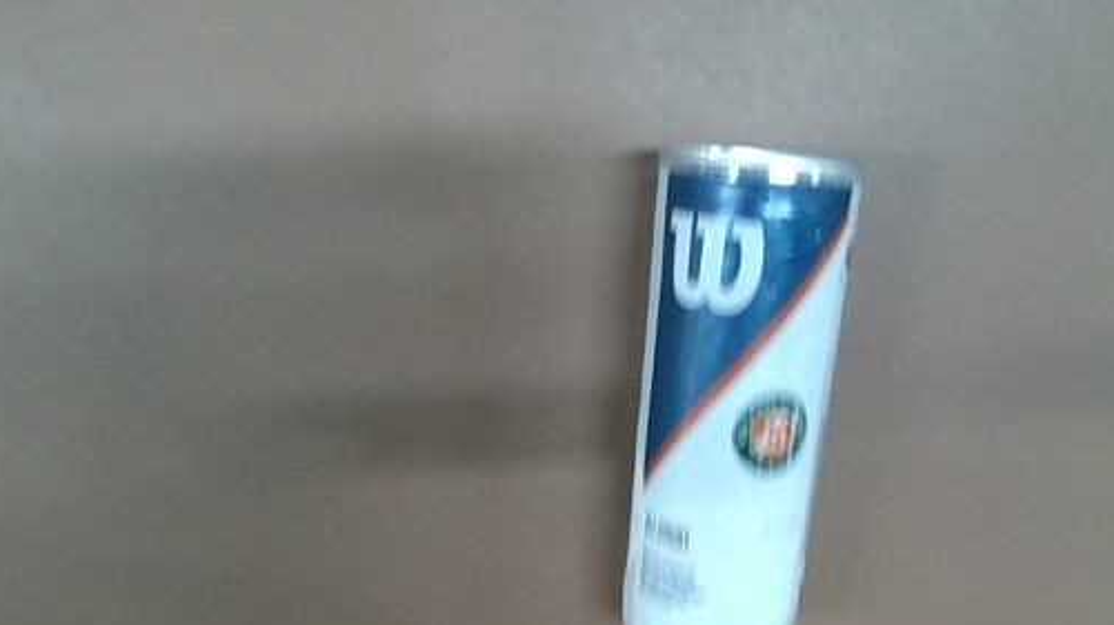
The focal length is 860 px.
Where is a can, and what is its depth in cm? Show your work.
Pixel: (739, 432)
Endpoints: (640, 414), (821, 430)
Size in the image = √((821 − 640)² + (430 − 414)²) = 182 px
Actual size ≈ 6.9 cm
Distance = focal length × actual size / size in the image = 860 × 6.9 / 182 = 32.6 cm
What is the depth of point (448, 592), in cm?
40.9
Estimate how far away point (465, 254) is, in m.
0.358
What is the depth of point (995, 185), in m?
0.355
